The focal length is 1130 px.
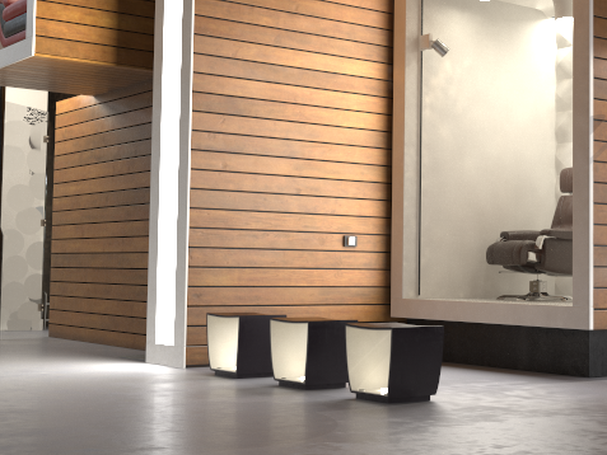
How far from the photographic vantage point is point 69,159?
10.7m

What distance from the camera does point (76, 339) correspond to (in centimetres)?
1042

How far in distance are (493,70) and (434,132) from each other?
2.77 ft

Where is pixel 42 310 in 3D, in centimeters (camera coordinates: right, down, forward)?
(-274, 87, 1209)

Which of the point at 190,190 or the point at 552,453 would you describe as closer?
the point at 552,453

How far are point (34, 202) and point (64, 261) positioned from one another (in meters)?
1.44

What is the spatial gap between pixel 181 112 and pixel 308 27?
1.22 m

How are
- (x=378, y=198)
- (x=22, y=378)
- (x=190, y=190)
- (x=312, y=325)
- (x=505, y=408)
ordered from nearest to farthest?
(x=505, y=408) → (x=312, y=325) → (x=22, y=378) → (x=190, y=190) → (x=378, y=198)

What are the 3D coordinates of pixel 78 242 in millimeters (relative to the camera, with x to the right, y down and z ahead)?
(-2059, 131, 10494)

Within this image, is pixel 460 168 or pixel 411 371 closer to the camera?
pixel 411 371

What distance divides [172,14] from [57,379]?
8.97ft

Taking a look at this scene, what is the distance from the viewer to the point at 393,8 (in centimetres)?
880

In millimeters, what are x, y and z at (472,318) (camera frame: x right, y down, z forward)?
(1190, 639, 7885)

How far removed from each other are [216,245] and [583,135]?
2607mm

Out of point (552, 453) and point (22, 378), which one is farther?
point (22, 378)

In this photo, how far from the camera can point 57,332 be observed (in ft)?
35.4

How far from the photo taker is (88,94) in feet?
33.6

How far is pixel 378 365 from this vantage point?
6.13m

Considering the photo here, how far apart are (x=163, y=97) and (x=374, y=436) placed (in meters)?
4.12

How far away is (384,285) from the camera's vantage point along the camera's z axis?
342 inches

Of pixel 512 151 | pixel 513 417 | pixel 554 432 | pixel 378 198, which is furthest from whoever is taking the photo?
pixel 512 151

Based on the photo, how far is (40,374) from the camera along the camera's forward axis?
23.6 ft

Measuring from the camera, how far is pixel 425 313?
8.32m
